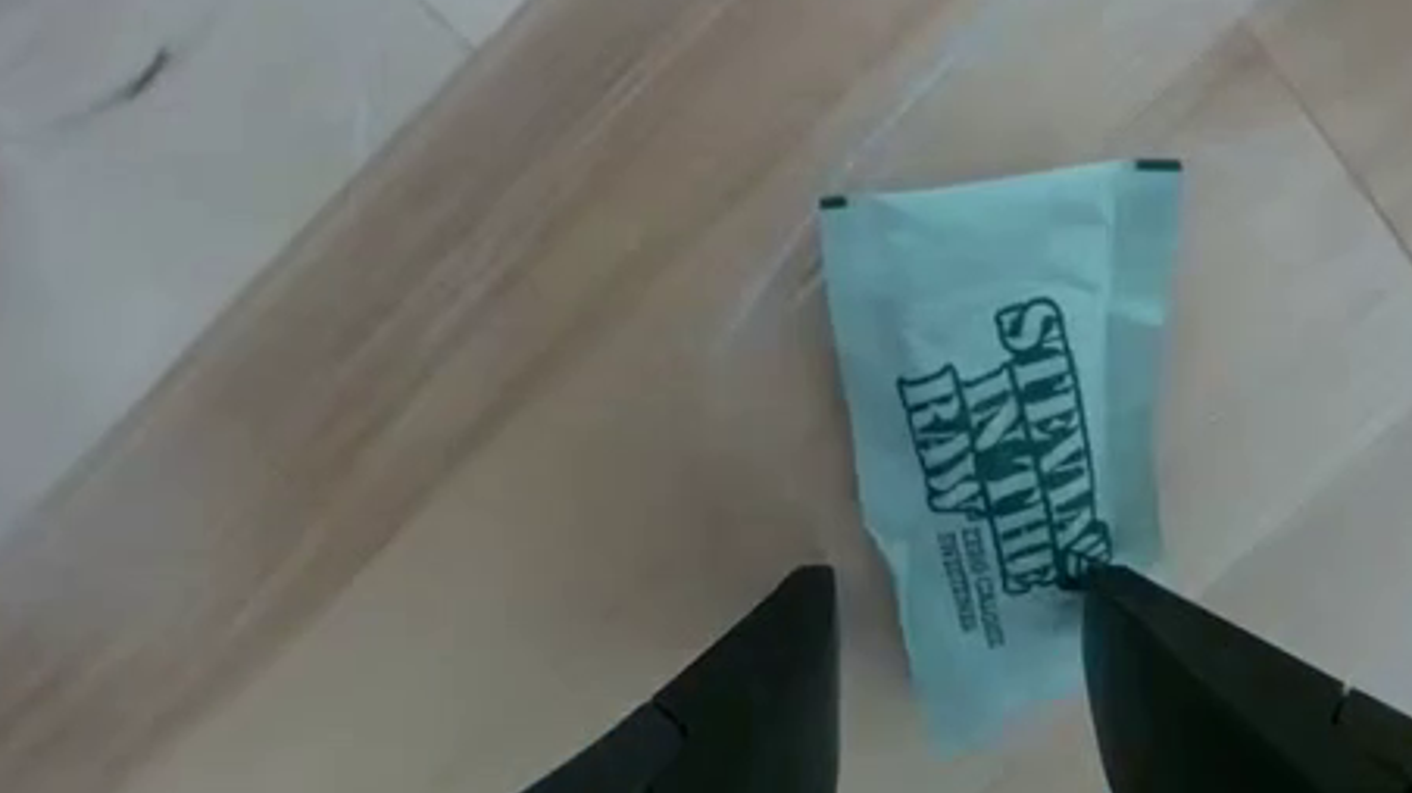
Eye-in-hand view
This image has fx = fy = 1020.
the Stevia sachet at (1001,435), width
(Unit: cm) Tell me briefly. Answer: Edge to edge, the Stevia sachet at (1001,435) spans 3.2 cm.
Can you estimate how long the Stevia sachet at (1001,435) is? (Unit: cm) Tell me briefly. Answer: The length of the Stevia sachet at (1001,435) is about 5.9 cm.
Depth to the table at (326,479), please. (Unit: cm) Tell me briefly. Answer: From the lens, the table at (326,479) is about 10.0 cm away.
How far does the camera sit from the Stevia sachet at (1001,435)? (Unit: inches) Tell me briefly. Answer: Measured from the camera, the Stevia sachet at (1001,435) is 4.1 in away.
